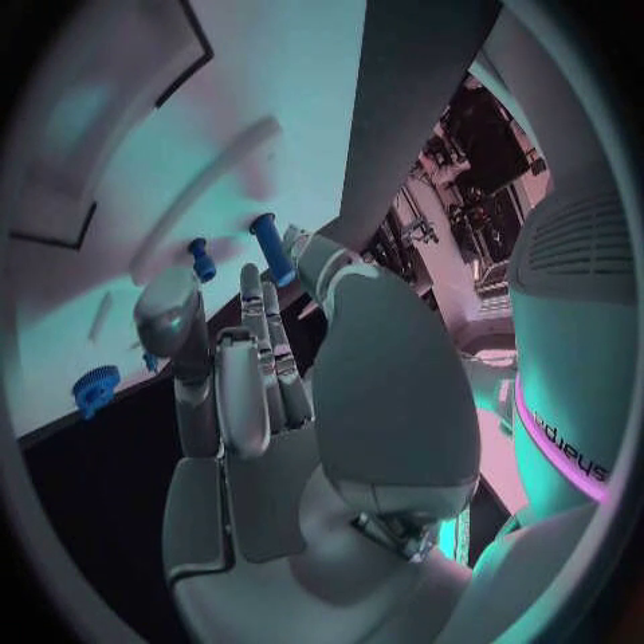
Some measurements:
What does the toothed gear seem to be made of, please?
The gear seems to be made of plastic.

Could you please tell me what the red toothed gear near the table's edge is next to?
The toothed gear near the table's edge is actually blue, not red, and a smaller blue piece is next to it.

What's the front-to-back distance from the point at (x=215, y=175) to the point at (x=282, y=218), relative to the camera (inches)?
3.0

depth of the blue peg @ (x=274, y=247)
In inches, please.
4.6

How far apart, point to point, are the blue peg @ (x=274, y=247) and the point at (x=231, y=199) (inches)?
1.6

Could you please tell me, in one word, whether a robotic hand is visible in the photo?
Yes

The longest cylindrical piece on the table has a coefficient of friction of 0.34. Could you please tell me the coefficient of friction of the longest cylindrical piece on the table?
Its coefficient of friction is 0.34.

